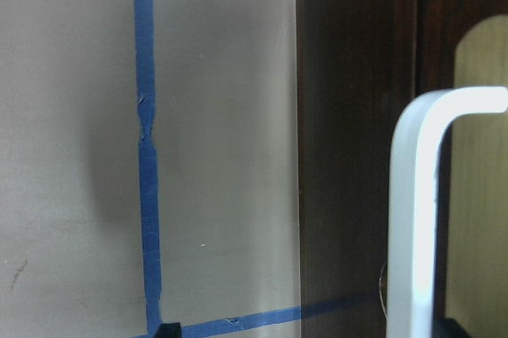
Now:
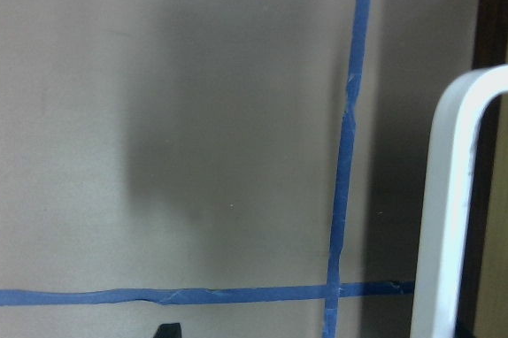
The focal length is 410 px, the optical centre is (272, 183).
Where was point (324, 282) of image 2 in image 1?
[144, 332]
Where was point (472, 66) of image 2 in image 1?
[289, 75]
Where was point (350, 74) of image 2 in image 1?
[140, 95]
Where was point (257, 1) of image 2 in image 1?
[3, 18]
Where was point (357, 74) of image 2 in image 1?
[150, 94]
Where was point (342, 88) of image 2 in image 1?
[132, 111]
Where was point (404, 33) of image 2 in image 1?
[201, 43]
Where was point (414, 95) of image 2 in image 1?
[224, 111]
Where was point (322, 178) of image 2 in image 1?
[123, 215]
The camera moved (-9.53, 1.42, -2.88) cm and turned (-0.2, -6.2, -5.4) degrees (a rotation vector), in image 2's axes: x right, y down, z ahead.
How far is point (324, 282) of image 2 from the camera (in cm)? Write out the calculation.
In image 1: (144, 332)
Lens distortion: small
Corrected for the turn = (144, 332) rotated by (0.2, 6.2, 5.4) degrees = (179, 316)
Shift in x = 179 - 324 = -145 px
Pixels from centre = 179 - 272 = -93 px
Depth = (focal length * move right - pixels from centre * move ahead) / shift = (410 * (-9.53) - (-93) * (-2.88)) / (-145) = (-3907.3 - 267.84) / (-145) = -4175.14 / (-145) = 28.8 cm
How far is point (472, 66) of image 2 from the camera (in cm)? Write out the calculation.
In image 1: (289, 75)
Lens distortion: small
Corrected for the turn = (289, 75) rotated by (0.2, 6.2, 5.4) degrees = (344, 76)
Shift in x = 344 - 472 = -128 px
Pixels from centre = 344 - 272 = 72 px
Depth = (focal length * move right - pixels from centre * move ahead) / shift = (410 * (-9.53) - 72 * (-2.88)) / (-128) = (-3907.3 - (-207.36)) / (-128) = -3699.94 / (-128) = 28.9 cm
